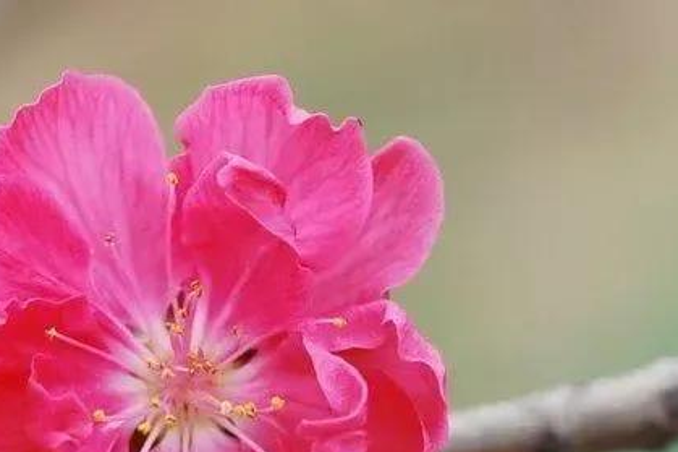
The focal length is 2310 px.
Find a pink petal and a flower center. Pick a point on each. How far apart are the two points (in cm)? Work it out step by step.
Pink petal: at (97, 180), depth ~ 15.7 cm
Flower center: at (185, 400), depth ~ 16.7 cm
Offset in the image plane ~ 1.6 cm
Depth offset = 16.7 - 15.7 = 1.0 cm
Total distance = sqrt(offset in the image plane**2 + depth offset**2) = sqrt(1.6**2 + 1.0**2) = 1.9 cm
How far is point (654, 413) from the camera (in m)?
0.203
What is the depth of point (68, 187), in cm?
15.6
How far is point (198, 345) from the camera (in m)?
0.164
